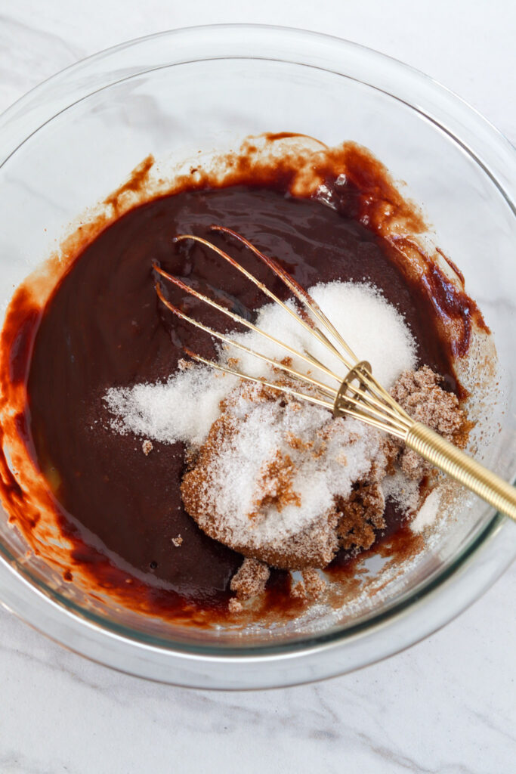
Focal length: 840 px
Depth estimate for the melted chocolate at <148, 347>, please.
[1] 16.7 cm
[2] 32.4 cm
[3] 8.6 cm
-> 2
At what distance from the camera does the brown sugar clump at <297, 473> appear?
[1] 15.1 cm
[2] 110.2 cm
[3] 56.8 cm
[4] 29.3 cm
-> 4
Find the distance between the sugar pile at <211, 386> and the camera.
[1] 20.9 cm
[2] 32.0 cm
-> 2
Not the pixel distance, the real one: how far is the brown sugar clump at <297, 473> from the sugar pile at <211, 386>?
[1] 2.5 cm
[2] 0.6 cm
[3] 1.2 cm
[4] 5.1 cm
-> 4
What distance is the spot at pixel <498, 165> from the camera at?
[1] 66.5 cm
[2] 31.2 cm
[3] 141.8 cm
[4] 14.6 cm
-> 2
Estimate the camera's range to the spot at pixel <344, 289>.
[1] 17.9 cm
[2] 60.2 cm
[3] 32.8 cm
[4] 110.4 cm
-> 3
